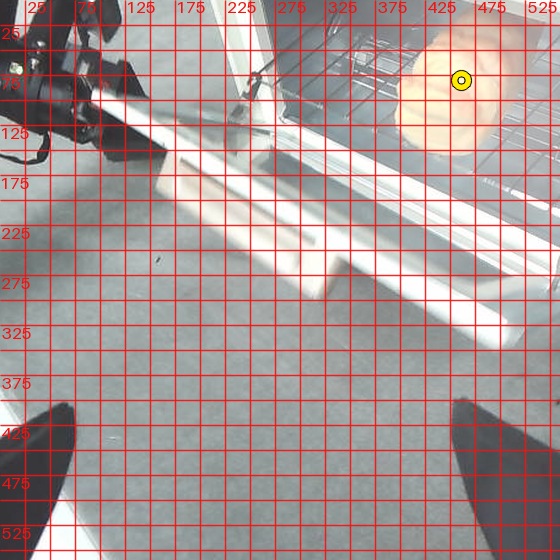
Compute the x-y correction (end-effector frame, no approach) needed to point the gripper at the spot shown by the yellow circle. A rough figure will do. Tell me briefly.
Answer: 11 centimeters to the right and 7 centimeters up, roughly.
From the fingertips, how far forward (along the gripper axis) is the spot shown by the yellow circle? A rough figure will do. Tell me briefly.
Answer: The spot shown by the yellow circle: 22 centimeters.
